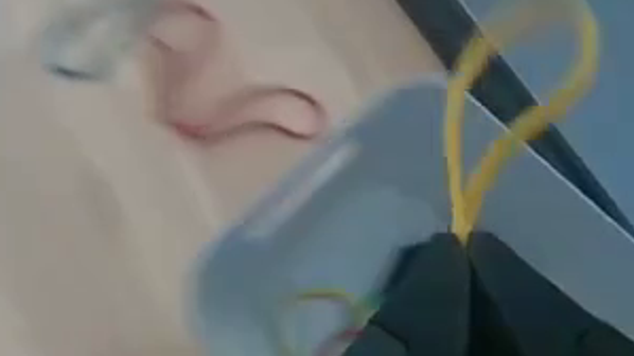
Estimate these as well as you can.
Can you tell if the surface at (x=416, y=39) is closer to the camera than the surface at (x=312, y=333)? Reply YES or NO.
NO
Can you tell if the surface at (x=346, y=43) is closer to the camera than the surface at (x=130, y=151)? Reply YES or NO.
NO
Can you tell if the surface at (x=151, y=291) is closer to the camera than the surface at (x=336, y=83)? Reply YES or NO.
YES
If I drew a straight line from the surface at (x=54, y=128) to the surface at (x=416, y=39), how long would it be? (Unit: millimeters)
Best guess: 196 mm.
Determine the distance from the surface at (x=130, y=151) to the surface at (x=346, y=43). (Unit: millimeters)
It's about 131 mm.
